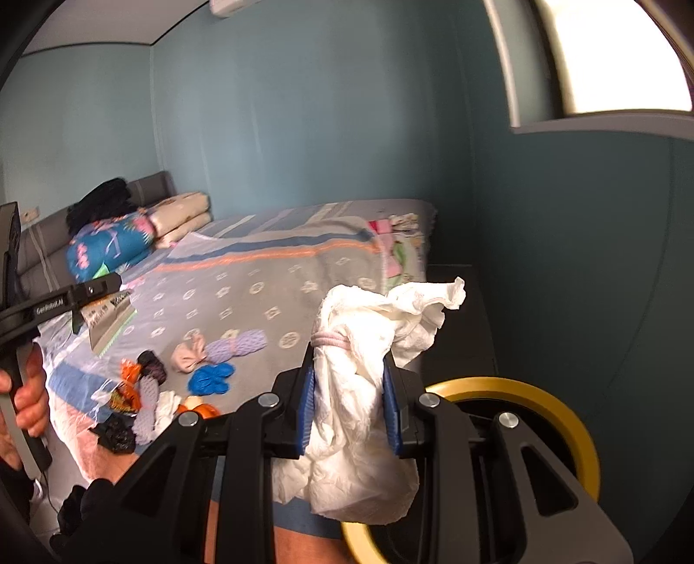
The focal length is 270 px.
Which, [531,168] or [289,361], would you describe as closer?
[289,361]

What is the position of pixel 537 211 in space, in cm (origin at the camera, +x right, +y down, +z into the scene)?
(48.1, -17.8, 54.2)

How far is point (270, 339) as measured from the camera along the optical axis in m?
0.53

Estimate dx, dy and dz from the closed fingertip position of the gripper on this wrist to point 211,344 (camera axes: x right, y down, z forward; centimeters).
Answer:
(-27.9, 9.0, 34.8)

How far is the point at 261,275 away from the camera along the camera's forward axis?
2.557 ft

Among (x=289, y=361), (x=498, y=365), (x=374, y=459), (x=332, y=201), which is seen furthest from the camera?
(x=332, y=201)

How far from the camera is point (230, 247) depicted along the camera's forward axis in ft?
3.33

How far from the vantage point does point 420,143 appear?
142.3 cm

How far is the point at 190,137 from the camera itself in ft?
5.90

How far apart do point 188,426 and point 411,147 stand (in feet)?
5.54

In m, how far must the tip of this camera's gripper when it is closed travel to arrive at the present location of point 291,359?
0.37

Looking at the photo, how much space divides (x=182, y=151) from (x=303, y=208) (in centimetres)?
140.1

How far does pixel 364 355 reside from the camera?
0.332ft

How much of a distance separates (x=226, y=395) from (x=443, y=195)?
157.1 centimetres

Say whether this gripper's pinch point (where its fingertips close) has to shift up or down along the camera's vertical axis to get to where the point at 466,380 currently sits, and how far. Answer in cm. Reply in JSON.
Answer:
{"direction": "down", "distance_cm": 8.2}

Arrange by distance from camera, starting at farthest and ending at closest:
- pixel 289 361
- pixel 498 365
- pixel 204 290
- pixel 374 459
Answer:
pixel 498 365, pixel 204 290, pixel 289 361, pixel 374 459

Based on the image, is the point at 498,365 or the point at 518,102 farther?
the point at 498,365

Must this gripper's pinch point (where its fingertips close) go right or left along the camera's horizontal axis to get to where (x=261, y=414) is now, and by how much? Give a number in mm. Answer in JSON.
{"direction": "left", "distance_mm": 28}

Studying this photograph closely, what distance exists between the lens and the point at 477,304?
4.210 feet

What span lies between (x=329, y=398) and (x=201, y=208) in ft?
7.48

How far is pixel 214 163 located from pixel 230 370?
6.675 ft

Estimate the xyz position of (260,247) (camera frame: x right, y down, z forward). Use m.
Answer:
(-0.343, -0.130, 0.978)

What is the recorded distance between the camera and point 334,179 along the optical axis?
5.546 feet

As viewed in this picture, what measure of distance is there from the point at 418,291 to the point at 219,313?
655 mm

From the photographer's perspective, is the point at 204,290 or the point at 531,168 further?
the point at 204,290

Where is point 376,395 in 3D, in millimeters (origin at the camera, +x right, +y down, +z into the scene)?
(10, 43, 94)

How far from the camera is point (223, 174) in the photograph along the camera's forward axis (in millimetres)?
1887
